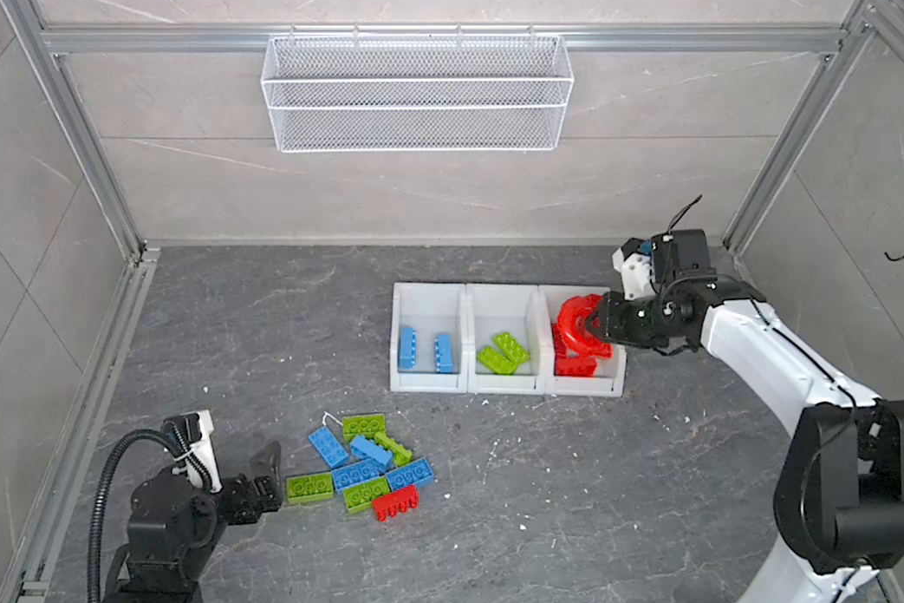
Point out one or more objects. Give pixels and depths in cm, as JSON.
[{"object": "blue lego brick right upright", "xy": [408, 337], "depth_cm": 105.1}, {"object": "blue lego brick right low", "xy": [445, 354], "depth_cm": 103.1}]
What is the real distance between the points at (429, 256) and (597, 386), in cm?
41.0
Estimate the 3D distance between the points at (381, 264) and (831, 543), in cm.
85.1
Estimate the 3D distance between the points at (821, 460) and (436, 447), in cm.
56.0
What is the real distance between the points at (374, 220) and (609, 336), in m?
0.557
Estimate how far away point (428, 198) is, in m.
1.184
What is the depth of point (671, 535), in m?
0.878
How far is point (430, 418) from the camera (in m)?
0.993
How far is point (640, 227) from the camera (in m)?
1.257
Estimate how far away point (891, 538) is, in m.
0.491
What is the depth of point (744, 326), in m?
0.622
